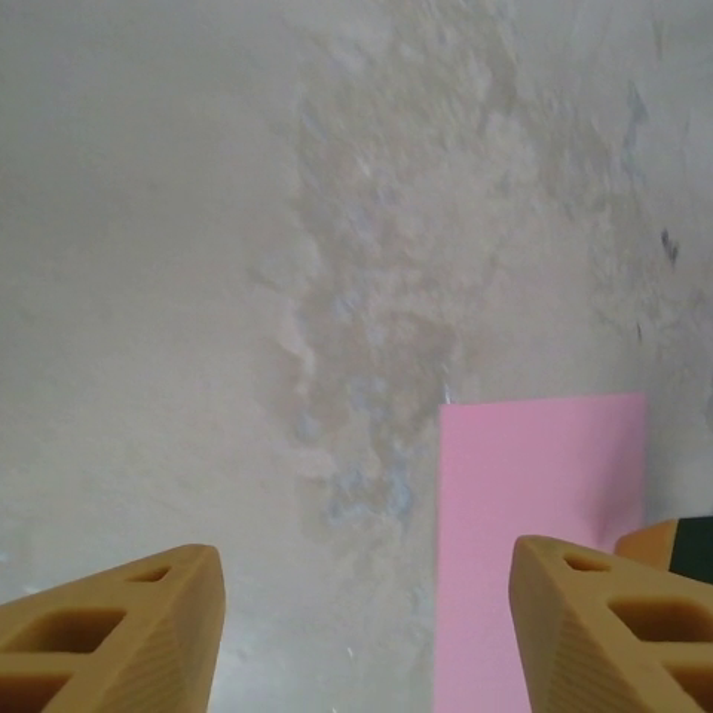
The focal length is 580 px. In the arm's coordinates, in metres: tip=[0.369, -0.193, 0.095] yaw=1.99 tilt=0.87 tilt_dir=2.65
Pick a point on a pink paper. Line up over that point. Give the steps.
Pink paper: pixel (551, 467)
Where the gripper would land: (156, 491)
Offset right in the picture ≈ 0.199 m
Offset up in the picture ≈ -0.014 m, after correcting for the viewing angle (in raw pixels, the point is above the landing spot)
Picture right, in the arm's axes = (cos(yaw), sin(yaw)) = (cos(1.99), sin(1.99)) = (-0.407, 0.913)
Picture up, in the arm's axes = (-sin(yaw), cos(yaw)) = (-0.913, -0.407)
Move = offset right × picture right + offset up × picture up = 0.199 × (-0.407, 0.913) + (-0.014) × (-0.913, -0.407) = (-0.068, 0.187) m
Target = tip + move = (0.369, -0.193) + (-0.068, 0.187) = (0.301, -0.006) m
Length of the move = √((-0.068)² + 0.187²) = 0.199 m
Lined up before moving (within 0.02 m)? 0.199 ≥ 0.02, so no
